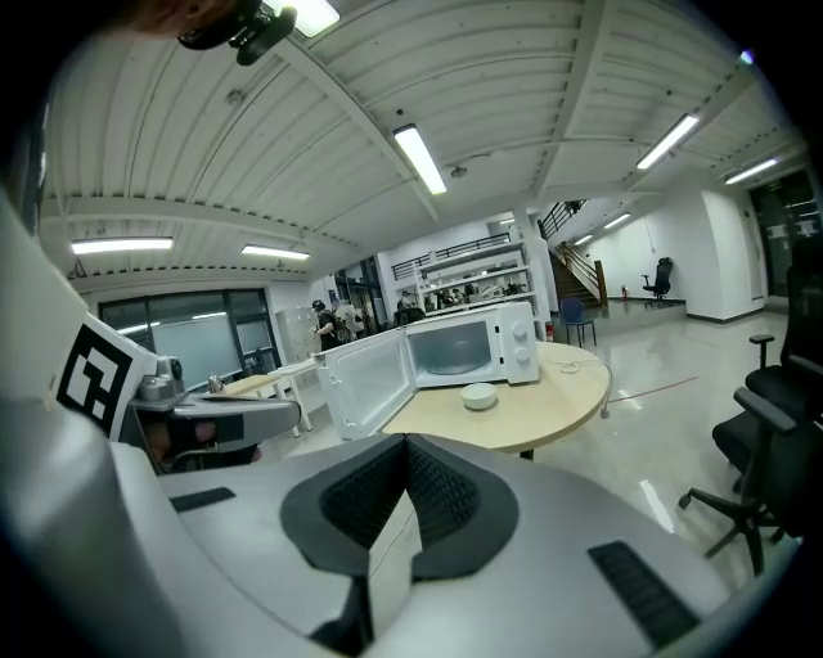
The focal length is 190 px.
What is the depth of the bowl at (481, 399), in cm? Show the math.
Actual size: about 9.8 cm
Edge pixels: (461, 397), (497, 397)
Apparent size = 497 - 461 = 36 px
Depth = focal length * actual size / apparent size = 190 * 9.8 / 36 = 51.7 cm
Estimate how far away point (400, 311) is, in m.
1.792
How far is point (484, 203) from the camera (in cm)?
309.5
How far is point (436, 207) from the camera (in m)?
3.152
